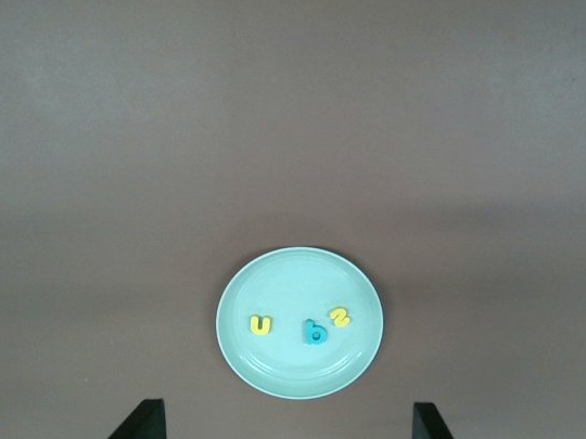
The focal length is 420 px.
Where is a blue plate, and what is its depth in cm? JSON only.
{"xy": [300, 313], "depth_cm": 51.6}
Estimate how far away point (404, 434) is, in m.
0.576
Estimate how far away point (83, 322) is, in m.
0.511
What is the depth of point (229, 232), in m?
0.487
